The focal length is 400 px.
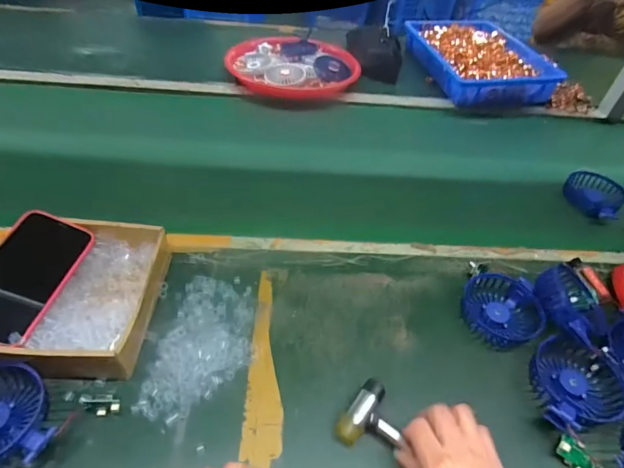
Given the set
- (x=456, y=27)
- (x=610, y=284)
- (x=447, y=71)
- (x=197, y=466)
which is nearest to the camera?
(x=197, y=466)

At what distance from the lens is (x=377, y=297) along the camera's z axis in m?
0.49

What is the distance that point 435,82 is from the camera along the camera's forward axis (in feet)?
2.96

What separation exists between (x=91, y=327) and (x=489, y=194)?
1.959 ft

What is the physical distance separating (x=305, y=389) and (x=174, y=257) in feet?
0.76

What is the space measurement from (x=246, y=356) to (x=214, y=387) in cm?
4.5

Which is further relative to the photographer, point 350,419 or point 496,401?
point 496,401

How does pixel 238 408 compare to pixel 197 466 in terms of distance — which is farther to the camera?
pixel 238 408

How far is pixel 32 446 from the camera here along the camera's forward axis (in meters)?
0.34

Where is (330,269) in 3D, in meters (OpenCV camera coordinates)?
(0.024, 0.045, 0.516)

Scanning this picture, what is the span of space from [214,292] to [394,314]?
217mm

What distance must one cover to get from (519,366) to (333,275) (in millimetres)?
231

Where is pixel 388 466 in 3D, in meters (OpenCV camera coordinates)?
(0.069, 0.212, 0.368)

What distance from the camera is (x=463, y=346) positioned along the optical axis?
17.99 inches

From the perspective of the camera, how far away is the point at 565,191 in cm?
65.7

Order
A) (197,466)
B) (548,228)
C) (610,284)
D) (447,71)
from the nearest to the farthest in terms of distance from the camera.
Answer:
(197,466) < (610,284) < (548,228) < (447,71)

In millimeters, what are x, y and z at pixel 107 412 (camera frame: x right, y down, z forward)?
(-193, 169, 381)

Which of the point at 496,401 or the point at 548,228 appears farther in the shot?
the point at 548,228

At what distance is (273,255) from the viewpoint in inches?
20.81

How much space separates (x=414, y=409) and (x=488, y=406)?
3.05 inches

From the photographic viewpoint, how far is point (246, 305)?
474 millimetres

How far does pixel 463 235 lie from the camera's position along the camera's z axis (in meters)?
0.68

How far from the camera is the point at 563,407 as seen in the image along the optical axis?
1.284 ft
